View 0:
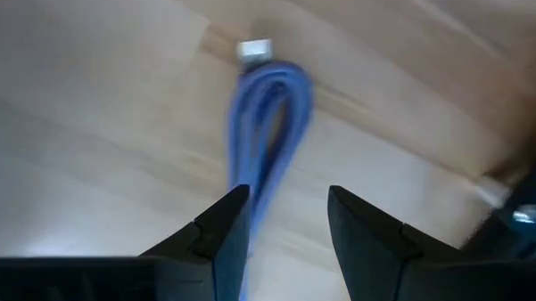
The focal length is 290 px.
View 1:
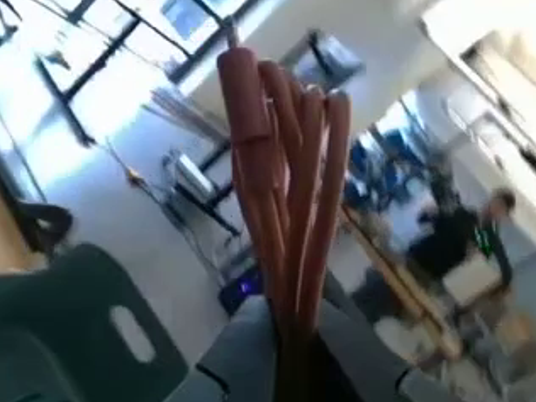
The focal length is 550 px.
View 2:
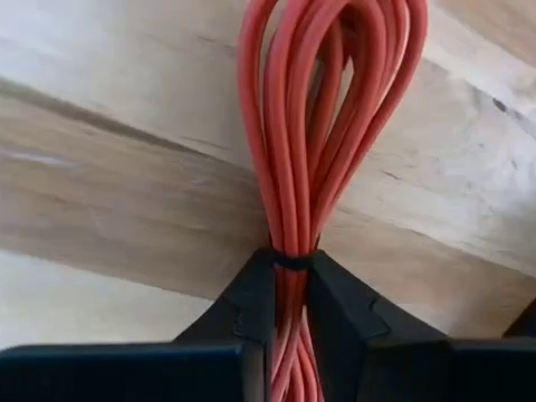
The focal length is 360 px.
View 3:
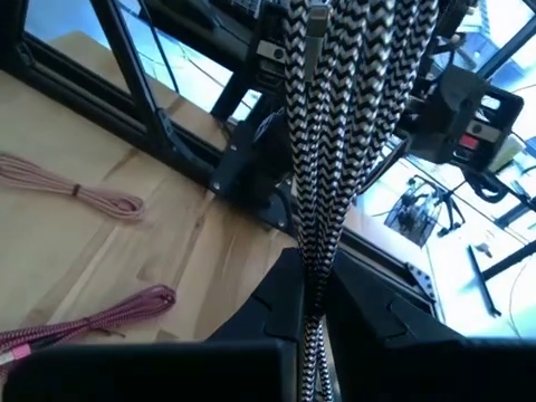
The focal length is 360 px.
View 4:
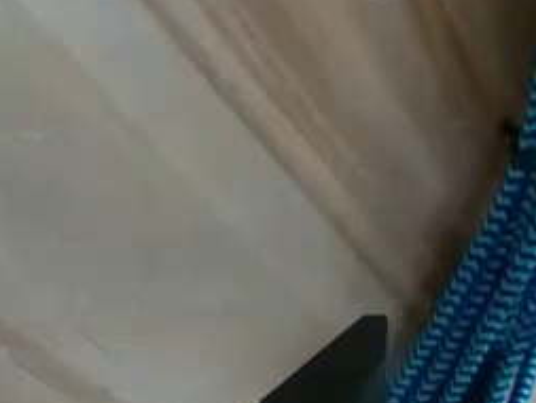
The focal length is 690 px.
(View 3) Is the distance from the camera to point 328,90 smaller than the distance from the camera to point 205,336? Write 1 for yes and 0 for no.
1
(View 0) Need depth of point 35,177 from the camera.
approximately 14.9 centimeters
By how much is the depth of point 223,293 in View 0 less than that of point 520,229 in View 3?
311.1 centimeters
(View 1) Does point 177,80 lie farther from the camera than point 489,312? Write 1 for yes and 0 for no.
1
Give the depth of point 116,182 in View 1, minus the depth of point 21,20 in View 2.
300.1 centimeters
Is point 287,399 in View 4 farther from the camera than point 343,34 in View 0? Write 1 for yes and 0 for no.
0
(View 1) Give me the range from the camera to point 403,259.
approximately 335.0 centimeters
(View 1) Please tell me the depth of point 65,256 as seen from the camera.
approximately 49.8 centimeters
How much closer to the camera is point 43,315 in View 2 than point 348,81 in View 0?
5.2 centimeters
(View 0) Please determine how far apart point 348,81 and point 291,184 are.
approximately 6.0 centimeters
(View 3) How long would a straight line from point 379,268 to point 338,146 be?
approximately 55.8 centimeters
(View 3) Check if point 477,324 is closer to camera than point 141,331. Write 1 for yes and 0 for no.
0
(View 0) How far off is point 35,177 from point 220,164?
approximately 9.7 centimeters
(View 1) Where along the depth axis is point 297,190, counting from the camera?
approximately 9.7 centimeters
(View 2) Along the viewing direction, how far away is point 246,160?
approximately 8.2 centimeters
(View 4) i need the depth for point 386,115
approximately 9.7 centimeters
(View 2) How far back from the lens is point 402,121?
approximately 8.7 centimeters
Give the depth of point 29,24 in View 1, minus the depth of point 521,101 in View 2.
324.6 centimeters
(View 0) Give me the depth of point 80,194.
approximately 15.4 centimeters
